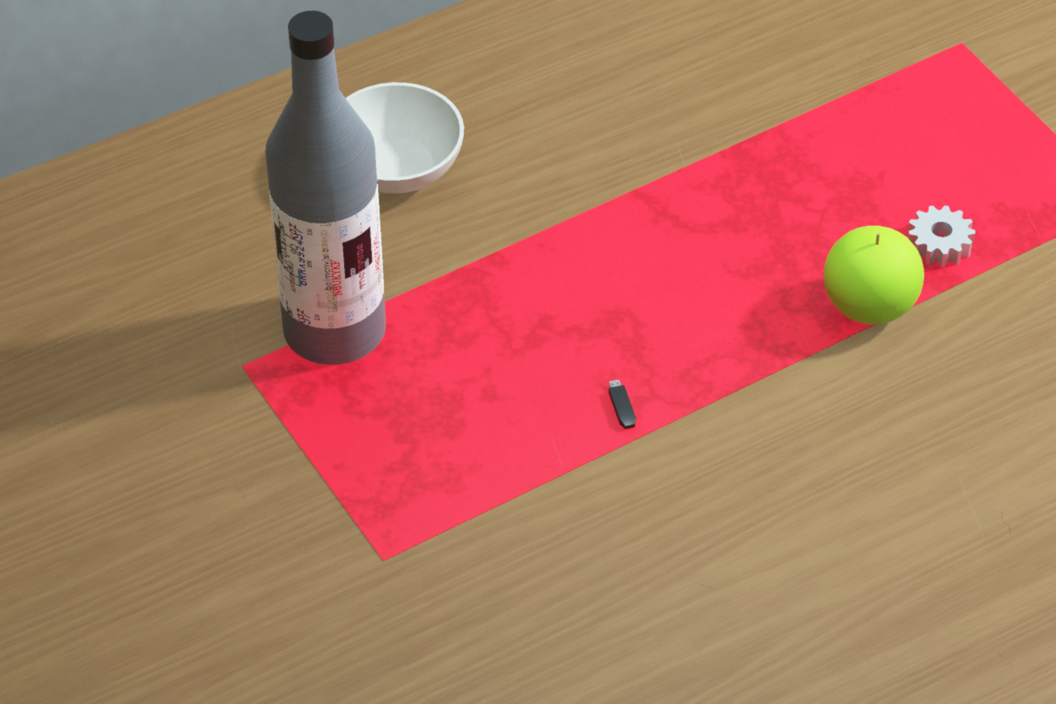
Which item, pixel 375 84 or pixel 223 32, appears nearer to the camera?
pixel 375 84

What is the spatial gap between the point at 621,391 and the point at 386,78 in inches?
14.86

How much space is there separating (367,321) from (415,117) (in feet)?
0.762

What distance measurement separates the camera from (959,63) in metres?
2.483

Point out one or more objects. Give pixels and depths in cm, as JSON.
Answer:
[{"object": "gear", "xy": [944, 227], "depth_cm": 235.3}, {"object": "bowl", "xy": [409, 133], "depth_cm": 242.7}]

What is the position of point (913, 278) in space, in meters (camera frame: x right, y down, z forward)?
(0.279, -0.054, 2.264)

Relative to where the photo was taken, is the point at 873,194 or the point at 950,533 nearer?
the point at 950,533

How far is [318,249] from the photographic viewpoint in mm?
2186

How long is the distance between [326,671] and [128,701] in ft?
0.437

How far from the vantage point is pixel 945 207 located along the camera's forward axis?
2.359m

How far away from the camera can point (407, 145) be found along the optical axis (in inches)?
95.36

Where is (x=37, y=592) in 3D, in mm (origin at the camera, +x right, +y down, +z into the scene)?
(-337, 165, 2146)

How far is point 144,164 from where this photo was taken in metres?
2.416

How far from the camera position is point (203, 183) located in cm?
240.2

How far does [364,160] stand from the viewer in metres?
2.149

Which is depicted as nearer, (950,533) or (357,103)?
(950,533)

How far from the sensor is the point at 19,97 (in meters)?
2.585

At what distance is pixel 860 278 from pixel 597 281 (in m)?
0.203
